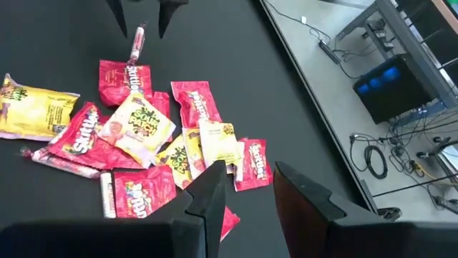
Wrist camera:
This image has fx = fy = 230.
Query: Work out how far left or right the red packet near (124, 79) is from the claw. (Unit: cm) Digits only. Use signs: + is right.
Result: -17.1
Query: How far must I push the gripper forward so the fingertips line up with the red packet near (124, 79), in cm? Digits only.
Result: 25.4
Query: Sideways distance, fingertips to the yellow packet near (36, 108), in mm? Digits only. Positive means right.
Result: -242
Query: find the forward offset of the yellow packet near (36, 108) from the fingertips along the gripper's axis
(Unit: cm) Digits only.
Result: 16.6
